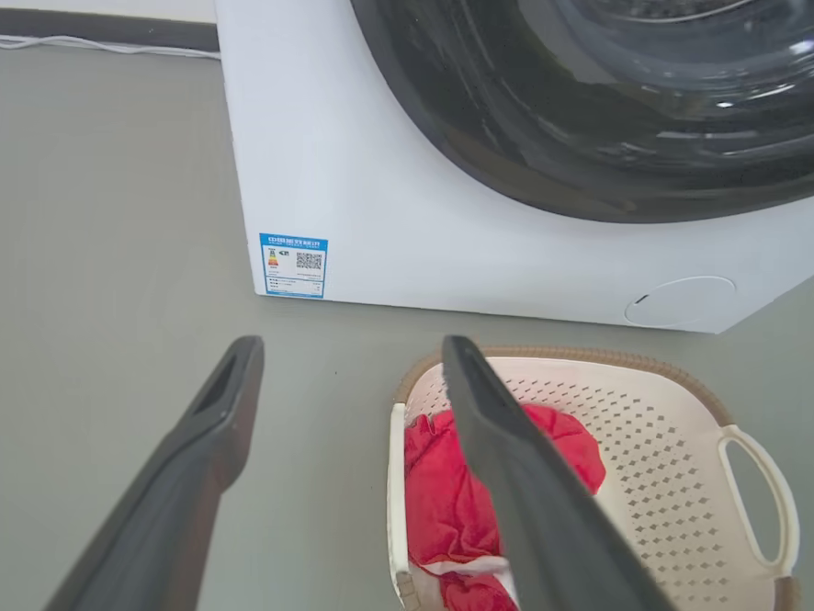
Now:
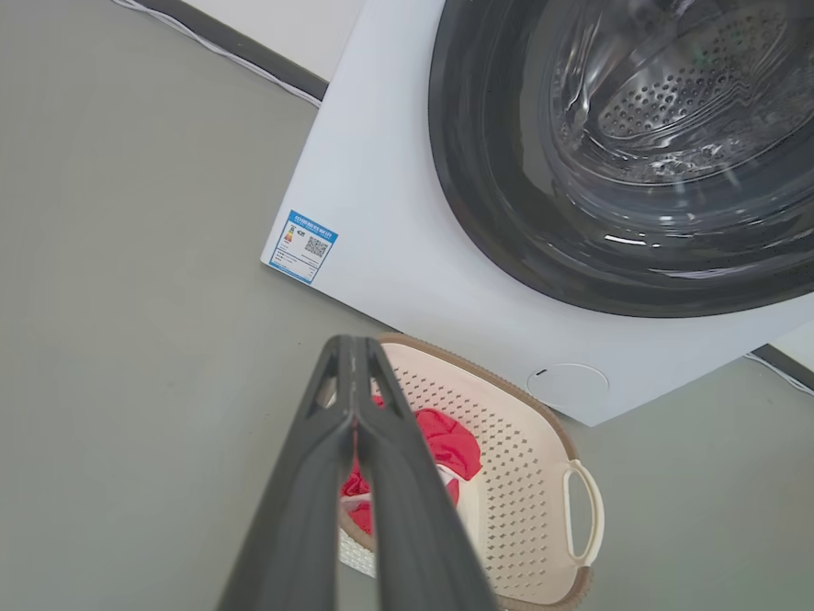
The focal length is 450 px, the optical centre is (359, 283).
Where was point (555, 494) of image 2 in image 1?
[713, 473]
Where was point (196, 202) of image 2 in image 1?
[164, 248]
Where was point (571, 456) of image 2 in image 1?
[722, 420]
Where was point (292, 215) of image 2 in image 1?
[264, 237]
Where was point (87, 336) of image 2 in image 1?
[98, 465]
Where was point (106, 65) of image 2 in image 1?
[16, 126]
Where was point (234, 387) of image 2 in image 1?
[278, 460]
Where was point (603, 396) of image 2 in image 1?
[729, 300]
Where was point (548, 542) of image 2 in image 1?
[722, 539]
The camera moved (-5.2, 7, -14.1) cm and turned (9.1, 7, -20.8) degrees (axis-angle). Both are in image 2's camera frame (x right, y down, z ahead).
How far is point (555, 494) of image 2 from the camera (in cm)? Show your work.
In image 1: (713, 473)
Lens distortion: too large to triangulate
Estimated depth: about 50.9 cm
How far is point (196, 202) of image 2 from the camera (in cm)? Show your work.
In image 1: (164, 248)
Lens distortion: small
With the camera's turn undone = (164, 248) rotated by (-9.1, -7, 20.8) degrees = (113, 238)
Disparity in x = 113 - 196 = -83 px
Pixels from centre = 113 - 359 = -246 px
Depth = (focal length * move right - pixels from centre * move ahead) / disparity = (450 * (-5.2) - (-246) * (-14.1)) / (-83) = (-2340 - 3468.6) / (-83) = -5808.6 / (-83) = 70.0 cm
